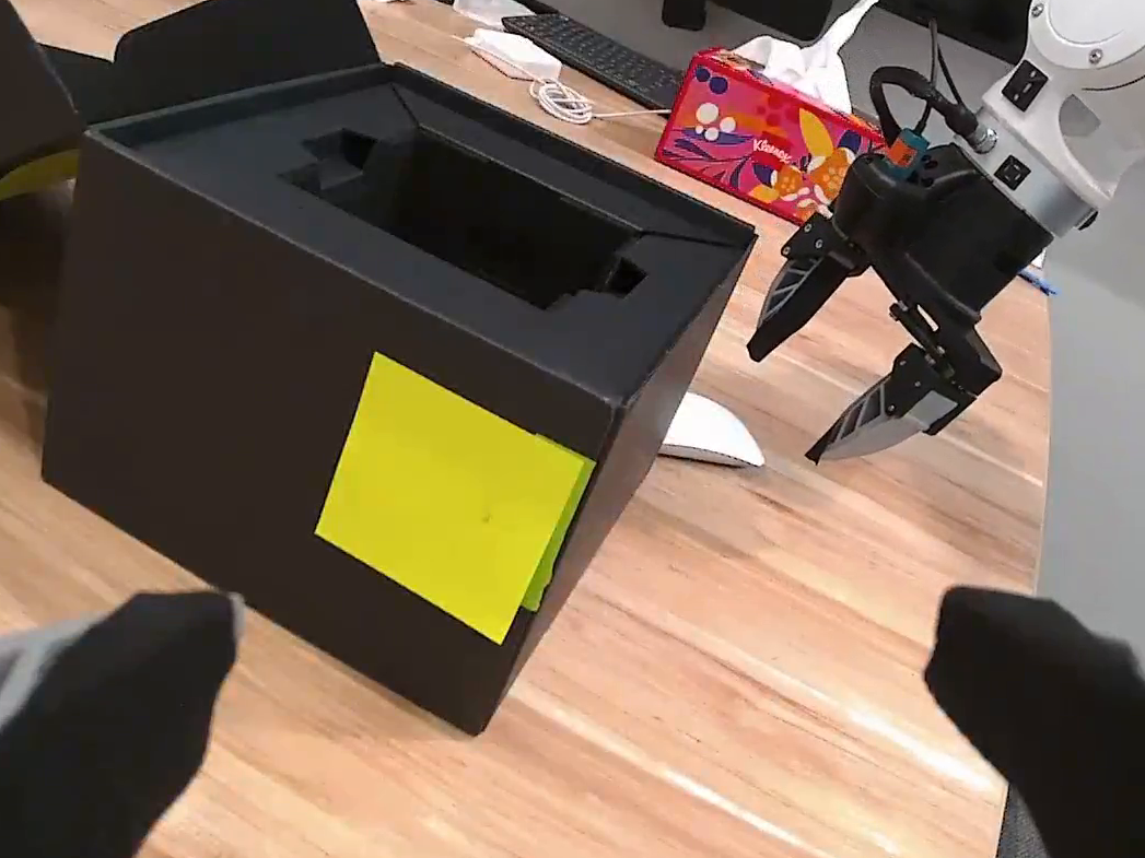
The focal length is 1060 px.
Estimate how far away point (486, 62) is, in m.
1.24
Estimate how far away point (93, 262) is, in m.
0.37
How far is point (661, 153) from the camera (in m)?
1.12
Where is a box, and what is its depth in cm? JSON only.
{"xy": [376, 342], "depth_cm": 33.9}
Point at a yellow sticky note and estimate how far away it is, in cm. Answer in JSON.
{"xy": [454, 501], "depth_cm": 34.8}
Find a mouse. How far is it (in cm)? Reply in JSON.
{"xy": [726, 447], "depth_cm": 61.2}
